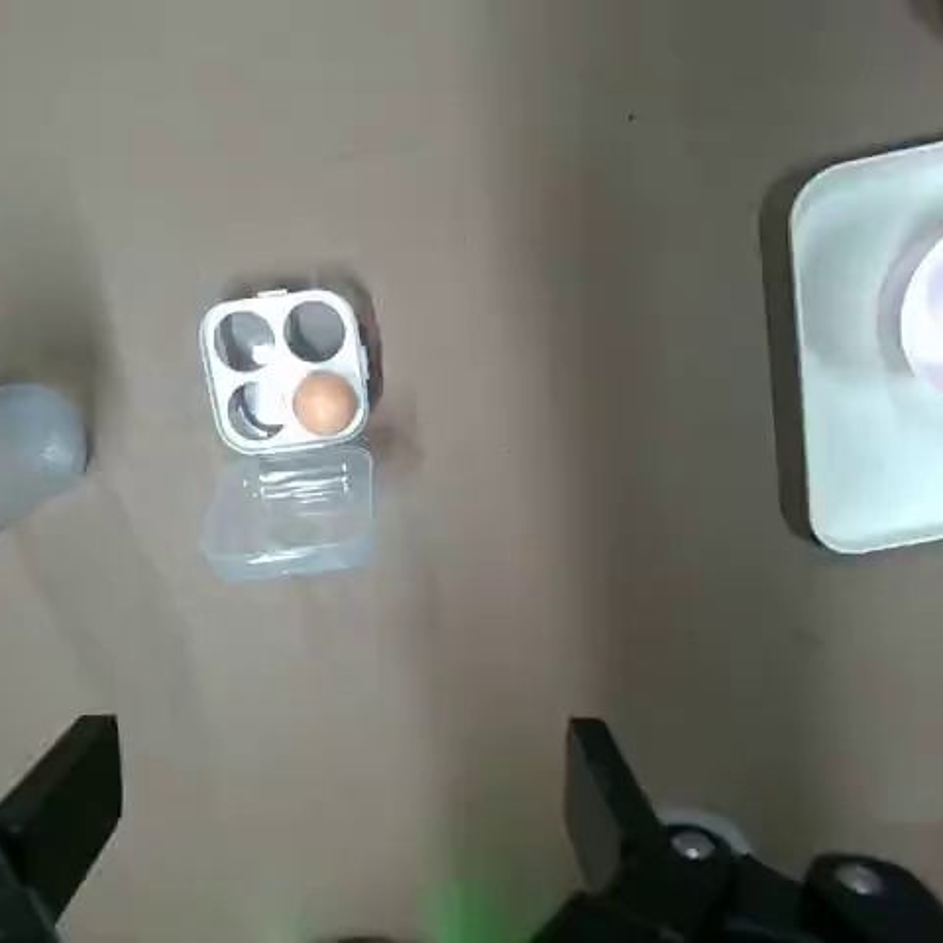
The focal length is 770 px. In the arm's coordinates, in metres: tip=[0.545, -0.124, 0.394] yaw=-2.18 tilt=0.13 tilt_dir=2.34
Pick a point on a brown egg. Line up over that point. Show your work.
Brown egg: pixel (327, 401)
Spot straight below the gripper: (399, 414)
Offset right in the image ≈ -0.044 m
Offset up in the image ≈ 0.017 m
Image right, in the arm's axes = (cos(yaw), sin(yaw)) = (cos(-2.18), sin(-2.18)) = (-0.572, -0.820)
Image up, in the arm's axes = (-sin(yaw), cos(yaw)) = (0.820, -0.572)
Move = offset right · image right + offset up · image up = -0.044 · (-0.572, -0.820) + 0.017 · (0.820, -0.572) = (0.039, 0.026) m
New position = tip + move = (0.545, -0.124) + (0.039, 0.026) = (0.584, -0.098) m
Distance to move = √(0.039² + 0.026²) = 0.047 m
Lined up before the move (within 0.02 m)? 0.047 ≥ 0.02, so no
